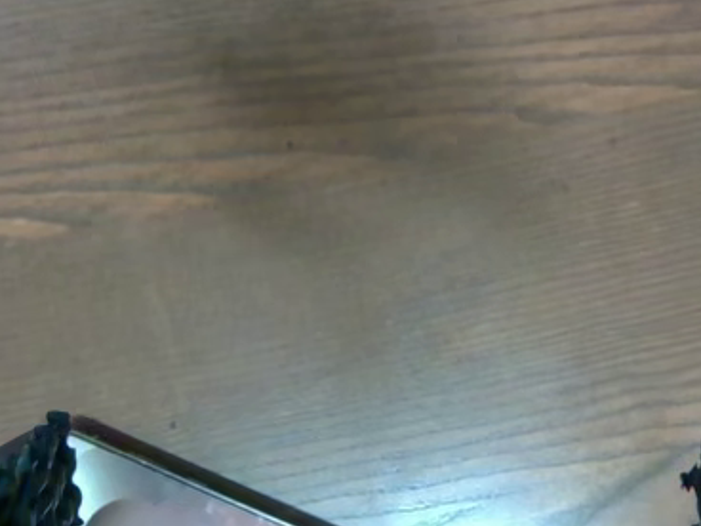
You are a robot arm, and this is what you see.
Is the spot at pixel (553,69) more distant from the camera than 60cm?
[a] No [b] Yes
a
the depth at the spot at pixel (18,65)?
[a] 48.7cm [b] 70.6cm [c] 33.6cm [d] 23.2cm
c
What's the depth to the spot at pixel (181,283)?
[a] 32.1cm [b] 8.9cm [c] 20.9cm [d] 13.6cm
a
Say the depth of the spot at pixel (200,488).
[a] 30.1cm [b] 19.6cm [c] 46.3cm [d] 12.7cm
a
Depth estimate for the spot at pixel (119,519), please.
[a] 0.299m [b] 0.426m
a
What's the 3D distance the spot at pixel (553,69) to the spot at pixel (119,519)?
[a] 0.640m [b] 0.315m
b
